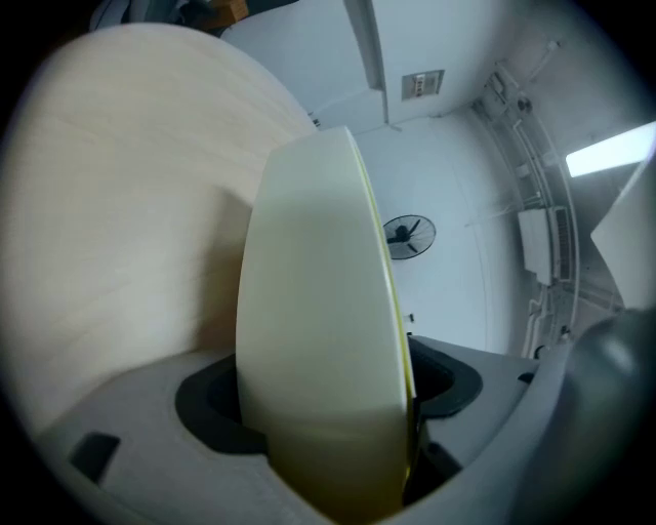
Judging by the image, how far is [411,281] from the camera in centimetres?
216.1

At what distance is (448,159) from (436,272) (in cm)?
164.0

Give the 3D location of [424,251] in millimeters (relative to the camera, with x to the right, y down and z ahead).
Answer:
(1328, -156, 2007)

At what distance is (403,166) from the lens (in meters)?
1.852

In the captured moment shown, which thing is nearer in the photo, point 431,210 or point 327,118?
point 327,118

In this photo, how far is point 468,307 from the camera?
191.2 centimetres

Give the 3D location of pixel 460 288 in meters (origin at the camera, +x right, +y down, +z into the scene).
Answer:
(1.949, 0.392, 1.924)

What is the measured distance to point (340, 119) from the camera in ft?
5.207

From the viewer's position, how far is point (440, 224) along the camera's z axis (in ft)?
6.133

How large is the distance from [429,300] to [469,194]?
1674 mm

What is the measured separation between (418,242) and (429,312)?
1.156 metres

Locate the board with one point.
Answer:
(318, 307)

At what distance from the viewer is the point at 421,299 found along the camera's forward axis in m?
2.157

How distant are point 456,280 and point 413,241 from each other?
949 millimetres

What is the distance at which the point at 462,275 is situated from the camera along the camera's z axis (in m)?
1.885

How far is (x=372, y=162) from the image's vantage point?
1961mm
